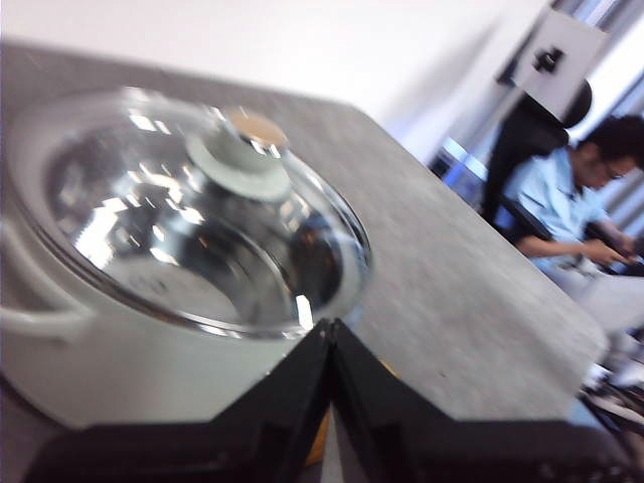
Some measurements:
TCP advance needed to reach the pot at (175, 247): 241 mm.
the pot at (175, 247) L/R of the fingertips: Left.
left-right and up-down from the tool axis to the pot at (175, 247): 128 mm to the left; 66 mm down.
